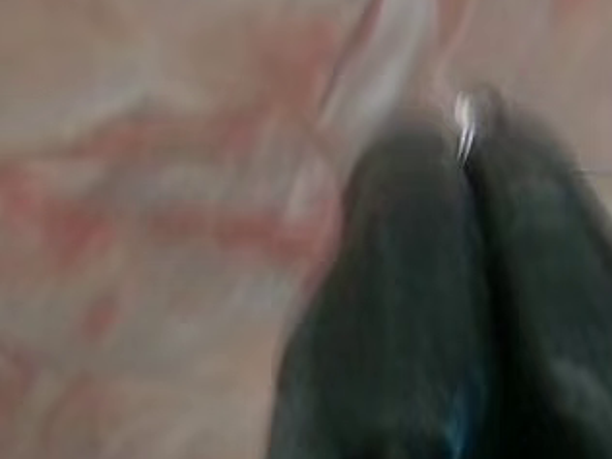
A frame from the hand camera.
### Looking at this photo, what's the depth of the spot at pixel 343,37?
around 339 millimetres

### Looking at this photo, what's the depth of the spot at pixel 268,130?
around 350 millimetres

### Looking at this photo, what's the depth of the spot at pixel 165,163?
around 333 millimetres

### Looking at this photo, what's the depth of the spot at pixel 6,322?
around 344 millimetres

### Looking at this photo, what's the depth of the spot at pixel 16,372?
around 364 millimetres

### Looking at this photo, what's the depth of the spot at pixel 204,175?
around 347 millimetres

